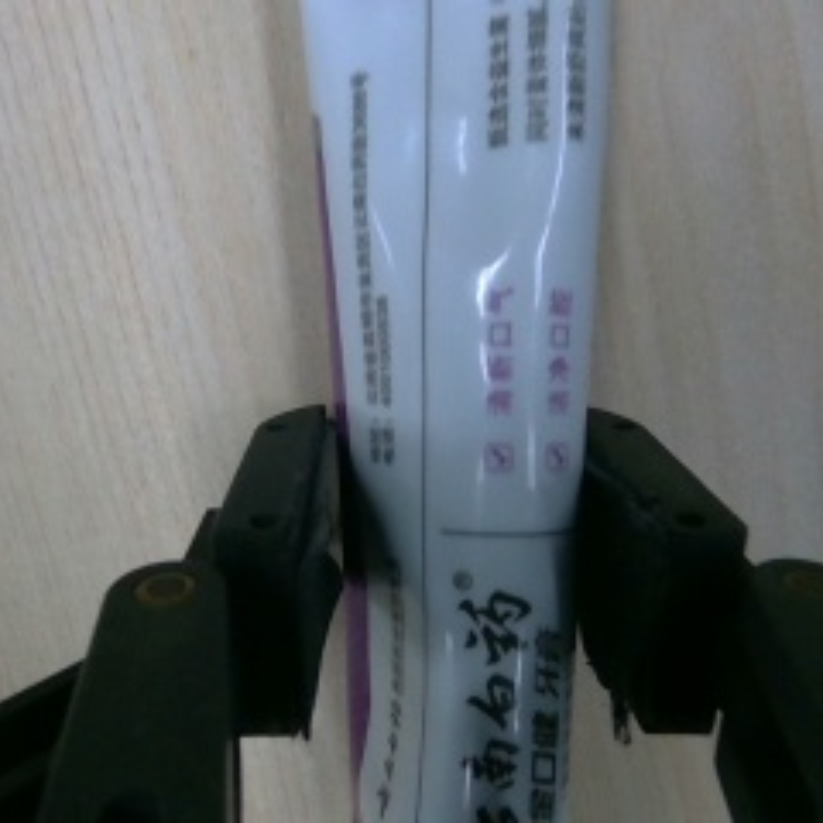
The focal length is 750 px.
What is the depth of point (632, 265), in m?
0.11
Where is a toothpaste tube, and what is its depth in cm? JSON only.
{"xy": [457, 87], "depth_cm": 7.1}
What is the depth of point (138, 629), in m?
0.06
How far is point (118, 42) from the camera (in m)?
0.10
